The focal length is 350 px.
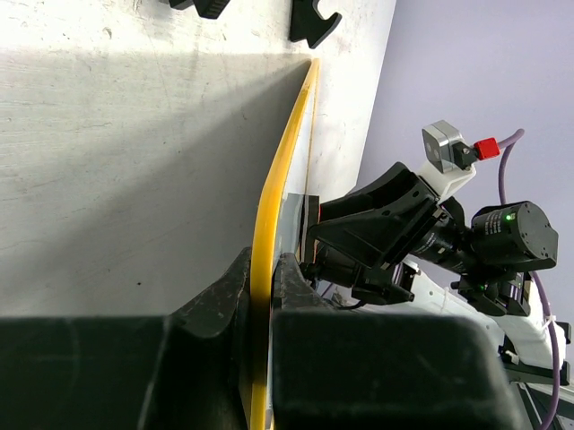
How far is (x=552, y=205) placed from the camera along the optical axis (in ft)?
2.284

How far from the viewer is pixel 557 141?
0.660 m

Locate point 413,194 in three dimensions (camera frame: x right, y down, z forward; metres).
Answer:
(0.132, -0.023, 0.347)

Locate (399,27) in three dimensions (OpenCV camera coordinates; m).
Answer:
(0.239, -0.383, 0.698)

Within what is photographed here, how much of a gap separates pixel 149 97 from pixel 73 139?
0.042 meters

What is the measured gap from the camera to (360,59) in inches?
19.81

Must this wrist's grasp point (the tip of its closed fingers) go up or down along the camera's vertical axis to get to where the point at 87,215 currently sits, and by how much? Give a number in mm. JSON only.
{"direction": "up", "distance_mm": 18}

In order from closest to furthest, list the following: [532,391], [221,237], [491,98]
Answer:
[221,237] < [491,98] < [532,391]

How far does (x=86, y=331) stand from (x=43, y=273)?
0.404 feet

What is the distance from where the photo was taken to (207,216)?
0.767 ft

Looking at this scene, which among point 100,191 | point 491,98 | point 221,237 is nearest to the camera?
point 100,191

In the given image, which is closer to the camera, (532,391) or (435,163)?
(435,163)

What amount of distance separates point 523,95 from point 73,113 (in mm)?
781

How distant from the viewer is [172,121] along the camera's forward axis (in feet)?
0.583

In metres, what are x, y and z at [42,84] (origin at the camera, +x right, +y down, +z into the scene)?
(-0.078, -0.044, 0.114)

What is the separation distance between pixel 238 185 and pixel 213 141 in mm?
54

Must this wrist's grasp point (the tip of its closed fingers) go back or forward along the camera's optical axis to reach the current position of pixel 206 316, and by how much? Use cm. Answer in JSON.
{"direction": "back", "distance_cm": 7.0}

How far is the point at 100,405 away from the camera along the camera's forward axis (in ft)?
0.097

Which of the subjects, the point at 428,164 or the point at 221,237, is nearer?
the point at 221,237

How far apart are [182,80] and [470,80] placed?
2.268 feet

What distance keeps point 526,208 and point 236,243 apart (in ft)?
0.918

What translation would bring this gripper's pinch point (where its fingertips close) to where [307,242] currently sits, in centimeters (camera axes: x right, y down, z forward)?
(3.4, 0.8, 22.1)

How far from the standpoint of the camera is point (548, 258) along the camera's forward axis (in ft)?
1.090

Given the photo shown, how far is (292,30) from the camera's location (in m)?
0.270

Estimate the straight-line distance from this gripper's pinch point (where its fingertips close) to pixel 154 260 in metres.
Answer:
0.078

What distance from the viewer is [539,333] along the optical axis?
0.468 meters

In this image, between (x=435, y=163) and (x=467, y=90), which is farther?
(x=467, y=90)
